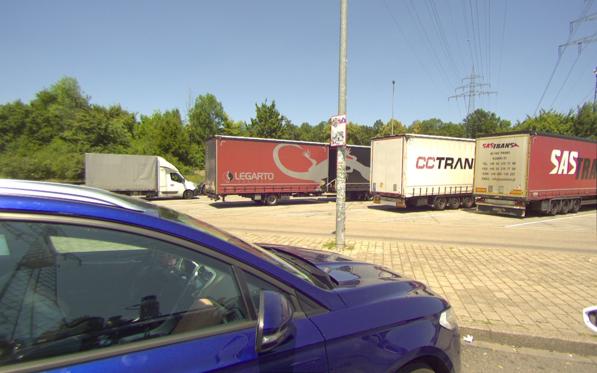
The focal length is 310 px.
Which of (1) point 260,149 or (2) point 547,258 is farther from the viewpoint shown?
(1) point 260,149

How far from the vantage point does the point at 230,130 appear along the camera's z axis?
4188cm

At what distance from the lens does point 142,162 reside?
21752 millimetres

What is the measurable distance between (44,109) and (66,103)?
5.26 meters

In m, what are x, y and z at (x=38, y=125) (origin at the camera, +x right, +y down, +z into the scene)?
(-33.94, -7.88, 39.54)

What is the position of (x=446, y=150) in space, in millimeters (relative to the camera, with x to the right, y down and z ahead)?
(8317, -2115, 17497)

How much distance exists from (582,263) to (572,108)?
44108 mm

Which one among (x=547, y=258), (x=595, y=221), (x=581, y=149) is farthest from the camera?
(x=581, y=149)

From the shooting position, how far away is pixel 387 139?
653 inches

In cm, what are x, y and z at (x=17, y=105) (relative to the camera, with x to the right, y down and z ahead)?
(-3627, -1028, 3924)

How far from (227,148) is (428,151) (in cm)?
1121

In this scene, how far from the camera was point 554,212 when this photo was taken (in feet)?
52.9

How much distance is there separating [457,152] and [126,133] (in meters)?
40.5

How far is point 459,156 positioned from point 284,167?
415 inches

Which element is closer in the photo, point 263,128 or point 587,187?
point 587,187

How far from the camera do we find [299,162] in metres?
20.1

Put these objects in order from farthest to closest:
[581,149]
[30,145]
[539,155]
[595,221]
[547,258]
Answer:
[30,145], [581,149], [539,155], [595,221], [547,258]

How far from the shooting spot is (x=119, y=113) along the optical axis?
146ft

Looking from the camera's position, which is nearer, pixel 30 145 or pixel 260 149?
pixel 260 149

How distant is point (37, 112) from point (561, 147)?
2158 inches

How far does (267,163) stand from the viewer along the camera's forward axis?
18895mm

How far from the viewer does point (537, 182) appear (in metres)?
14.9

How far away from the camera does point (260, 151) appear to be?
1855 cm
